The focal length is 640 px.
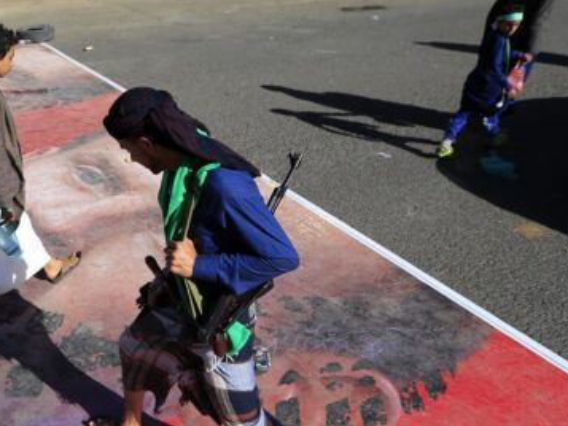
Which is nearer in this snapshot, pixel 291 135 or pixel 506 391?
pixel 506 391

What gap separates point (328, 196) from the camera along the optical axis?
6.20m

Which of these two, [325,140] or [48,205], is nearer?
[48,205]

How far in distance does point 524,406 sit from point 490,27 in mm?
4037

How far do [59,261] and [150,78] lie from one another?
18.1 feet

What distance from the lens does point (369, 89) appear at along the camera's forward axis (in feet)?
30.6

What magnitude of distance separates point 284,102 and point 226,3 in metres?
7.72

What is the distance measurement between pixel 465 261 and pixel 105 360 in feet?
9.46

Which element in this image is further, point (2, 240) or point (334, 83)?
point (334, 83)

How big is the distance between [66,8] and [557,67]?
10392 mm

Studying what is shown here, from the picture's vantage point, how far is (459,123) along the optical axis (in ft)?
22.5

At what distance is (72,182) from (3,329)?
2287 mm

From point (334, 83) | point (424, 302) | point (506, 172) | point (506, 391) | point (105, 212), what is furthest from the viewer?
point (334, 83)

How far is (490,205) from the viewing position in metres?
6.10

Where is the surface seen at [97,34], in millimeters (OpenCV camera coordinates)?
(-3576, -3439, 12180)

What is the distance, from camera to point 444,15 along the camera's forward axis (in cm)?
1432

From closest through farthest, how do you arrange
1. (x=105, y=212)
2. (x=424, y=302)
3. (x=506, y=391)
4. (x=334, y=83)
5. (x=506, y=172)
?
1. (x=506, y=391)
2. (x=424, y=302)
3. (x=105, y=212)
4. (x=506, y=172)
5. (x=334, y=83)

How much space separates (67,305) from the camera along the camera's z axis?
444 centimetres

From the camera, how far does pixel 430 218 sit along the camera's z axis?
5.86 metres

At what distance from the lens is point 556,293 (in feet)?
15.9

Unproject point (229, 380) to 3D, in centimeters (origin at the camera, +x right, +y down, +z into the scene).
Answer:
(-23, 70, 266)

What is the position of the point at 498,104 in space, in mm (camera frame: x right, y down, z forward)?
(2140, -1090, 6615)

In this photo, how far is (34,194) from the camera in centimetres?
590
